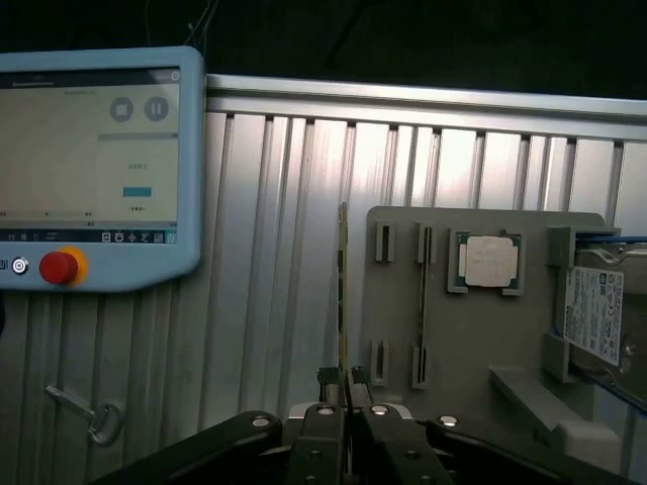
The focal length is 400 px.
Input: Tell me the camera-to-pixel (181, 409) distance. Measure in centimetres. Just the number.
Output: 39.7
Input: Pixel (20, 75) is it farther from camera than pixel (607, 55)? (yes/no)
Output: no
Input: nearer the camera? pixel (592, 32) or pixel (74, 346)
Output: pixel (74, 346)
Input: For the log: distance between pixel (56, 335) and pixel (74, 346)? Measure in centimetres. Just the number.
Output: 2.2
